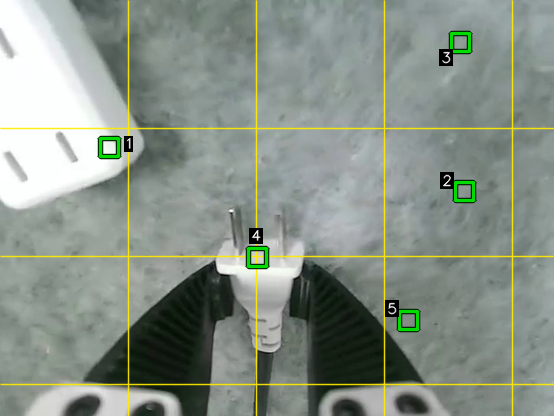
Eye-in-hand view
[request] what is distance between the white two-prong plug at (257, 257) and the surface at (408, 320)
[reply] 2.2 inches.
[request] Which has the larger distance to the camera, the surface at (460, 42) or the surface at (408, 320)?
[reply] The surface at (408, 320).
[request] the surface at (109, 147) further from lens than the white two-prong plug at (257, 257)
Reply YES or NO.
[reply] NO.
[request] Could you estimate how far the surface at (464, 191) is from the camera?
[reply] 4.4 inches.
